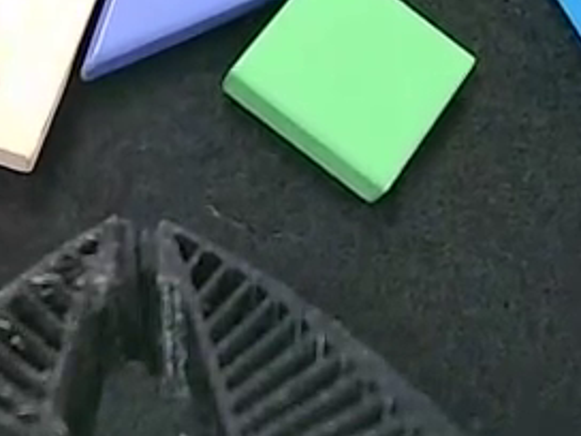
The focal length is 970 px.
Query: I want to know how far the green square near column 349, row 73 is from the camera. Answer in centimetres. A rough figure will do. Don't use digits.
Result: Eighteen centimetres.
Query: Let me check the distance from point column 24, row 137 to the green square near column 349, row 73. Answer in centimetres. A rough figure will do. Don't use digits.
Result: Six centimetres.
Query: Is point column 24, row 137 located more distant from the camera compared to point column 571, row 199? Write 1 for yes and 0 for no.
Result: 0
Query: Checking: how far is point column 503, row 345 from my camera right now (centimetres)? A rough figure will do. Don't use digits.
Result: Eighteen centimetres.
